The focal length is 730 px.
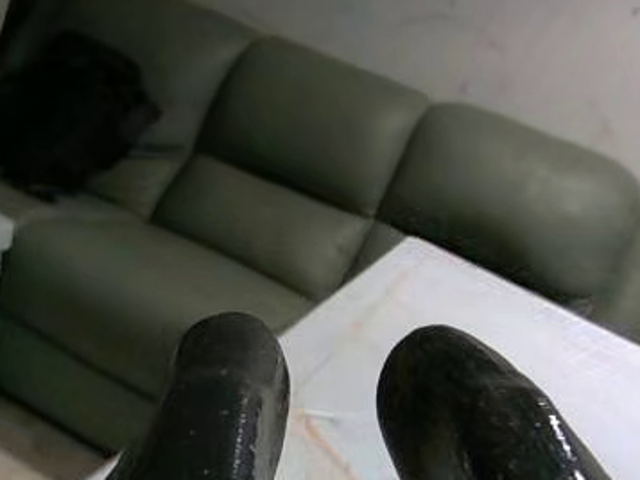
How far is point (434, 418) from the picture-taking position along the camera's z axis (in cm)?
8.5

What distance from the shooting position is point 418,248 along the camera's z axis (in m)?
0.877

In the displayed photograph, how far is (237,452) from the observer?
0.216ft

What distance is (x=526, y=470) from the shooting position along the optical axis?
0.217 ft

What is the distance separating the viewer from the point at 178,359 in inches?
3.55

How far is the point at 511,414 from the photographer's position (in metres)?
0.074

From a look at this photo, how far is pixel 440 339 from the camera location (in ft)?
0.313

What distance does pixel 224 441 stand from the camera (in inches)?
2.62

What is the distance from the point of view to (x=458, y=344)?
0.306ft
